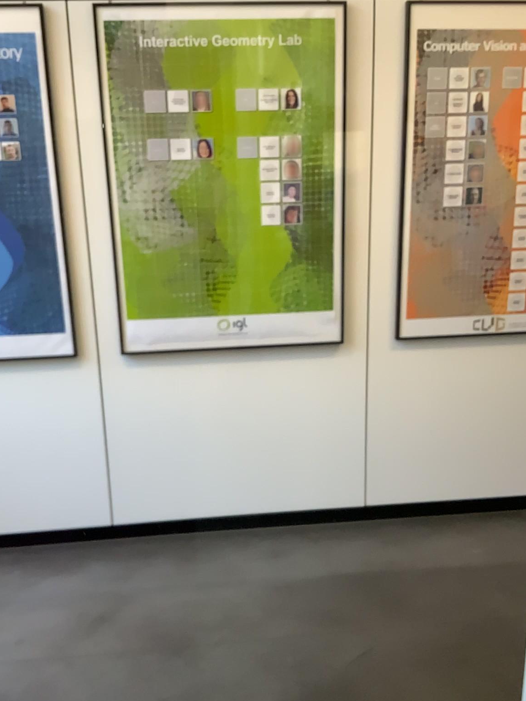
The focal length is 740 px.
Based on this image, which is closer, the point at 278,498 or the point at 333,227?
the point at 333,227

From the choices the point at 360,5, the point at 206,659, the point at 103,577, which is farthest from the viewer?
the point at 360,5

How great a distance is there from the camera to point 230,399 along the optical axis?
120 inches

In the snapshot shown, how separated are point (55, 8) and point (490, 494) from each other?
106 inches

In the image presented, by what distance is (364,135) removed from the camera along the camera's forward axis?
288 cm

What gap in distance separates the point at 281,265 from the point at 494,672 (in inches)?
64.5

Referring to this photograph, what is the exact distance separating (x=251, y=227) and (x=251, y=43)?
0.68 meters

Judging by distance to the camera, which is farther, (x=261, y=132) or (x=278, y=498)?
(x=278, y=498)

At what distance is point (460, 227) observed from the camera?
119 inches

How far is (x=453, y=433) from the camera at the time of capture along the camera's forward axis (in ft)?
10.7

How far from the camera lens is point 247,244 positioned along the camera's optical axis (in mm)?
2921

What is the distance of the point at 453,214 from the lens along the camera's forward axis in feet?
9.82

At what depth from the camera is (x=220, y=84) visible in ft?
9.11

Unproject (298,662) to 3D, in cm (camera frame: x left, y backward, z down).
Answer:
(-12, -239, 102)

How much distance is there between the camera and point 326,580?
9.41ft

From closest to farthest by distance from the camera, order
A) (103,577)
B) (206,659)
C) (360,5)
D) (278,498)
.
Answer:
1. (103,577)
2. (206,659)
3. (360,5)
4. (278,498)

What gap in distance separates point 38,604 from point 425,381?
8.23 ft

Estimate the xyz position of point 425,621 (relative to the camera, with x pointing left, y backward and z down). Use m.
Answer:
(-0.57, -2.59, 0.96)

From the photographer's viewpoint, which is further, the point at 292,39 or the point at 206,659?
the point at 292,39

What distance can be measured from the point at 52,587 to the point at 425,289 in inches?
96.0

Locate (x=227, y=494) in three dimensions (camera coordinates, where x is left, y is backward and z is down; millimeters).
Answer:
(152, -3135, 615)

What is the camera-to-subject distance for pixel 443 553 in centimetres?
305

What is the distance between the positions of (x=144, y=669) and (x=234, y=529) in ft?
2.90
